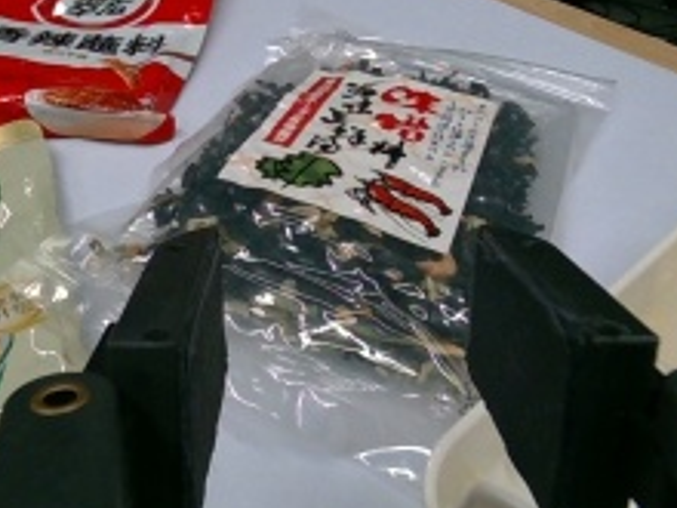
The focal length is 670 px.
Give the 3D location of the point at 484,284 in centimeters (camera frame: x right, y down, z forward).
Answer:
(2.0, 0.4, 9.6)

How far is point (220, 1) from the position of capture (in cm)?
45.8

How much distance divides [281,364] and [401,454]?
0.165ft

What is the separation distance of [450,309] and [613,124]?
0.630 feet

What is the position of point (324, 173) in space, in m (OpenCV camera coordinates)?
(-0.006, -0.035, 0.287)

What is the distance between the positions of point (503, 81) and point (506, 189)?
3.92 inches

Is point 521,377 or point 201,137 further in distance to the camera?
point 201,137

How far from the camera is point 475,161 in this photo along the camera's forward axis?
1.011ft

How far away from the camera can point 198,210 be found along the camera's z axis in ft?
0.887

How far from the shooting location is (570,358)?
0.072 meters

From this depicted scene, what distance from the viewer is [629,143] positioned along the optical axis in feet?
1.198

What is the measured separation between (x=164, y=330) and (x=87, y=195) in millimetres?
263

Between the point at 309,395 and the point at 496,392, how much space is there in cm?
14.5

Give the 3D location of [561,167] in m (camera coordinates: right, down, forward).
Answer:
(0.105, -0.041, 0.324)

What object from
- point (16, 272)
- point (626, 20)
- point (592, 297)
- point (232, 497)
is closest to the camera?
point (592, 297)

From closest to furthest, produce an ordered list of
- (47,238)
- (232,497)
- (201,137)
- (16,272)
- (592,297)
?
(592,297) → (232,497) → (16,272) → (47,238) → (201,137)

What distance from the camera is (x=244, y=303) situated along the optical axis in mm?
246

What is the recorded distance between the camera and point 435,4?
0.471 metres

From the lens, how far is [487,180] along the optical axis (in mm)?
301

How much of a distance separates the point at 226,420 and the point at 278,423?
1.9cm

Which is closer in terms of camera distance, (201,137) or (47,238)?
(47,238)

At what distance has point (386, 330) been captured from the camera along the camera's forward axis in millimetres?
240

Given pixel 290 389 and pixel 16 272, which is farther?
pixel 16 272
